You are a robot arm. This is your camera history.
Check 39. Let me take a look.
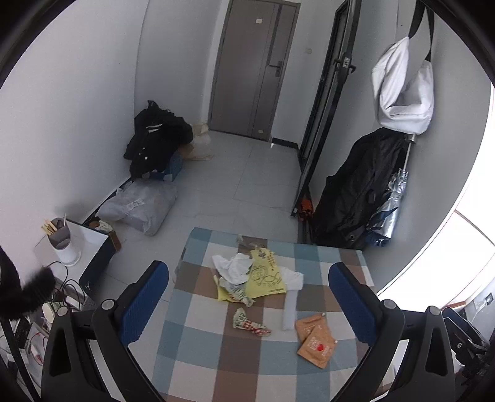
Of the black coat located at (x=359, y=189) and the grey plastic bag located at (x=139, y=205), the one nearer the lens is the black coat.
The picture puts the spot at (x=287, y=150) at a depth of 2.26m.
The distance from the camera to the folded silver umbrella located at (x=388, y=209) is 0.40m.
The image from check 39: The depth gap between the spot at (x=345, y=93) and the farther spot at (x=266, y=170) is 0.86m.
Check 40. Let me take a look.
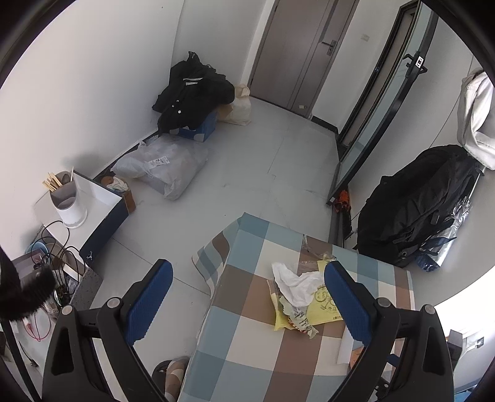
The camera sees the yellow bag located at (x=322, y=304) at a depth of 0.24m.
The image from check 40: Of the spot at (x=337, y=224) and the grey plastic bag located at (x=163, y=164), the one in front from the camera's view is the grey plastic bag located at (x=163, y=164).
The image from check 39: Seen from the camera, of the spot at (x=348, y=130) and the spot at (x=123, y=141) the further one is the spot at (x=123, y=141).
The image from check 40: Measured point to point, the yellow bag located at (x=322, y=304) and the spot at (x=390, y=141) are 0.93m apart.
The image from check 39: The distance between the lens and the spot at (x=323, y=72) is 1.51m.
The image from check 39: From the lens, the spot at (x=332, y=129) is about 1.02m away.
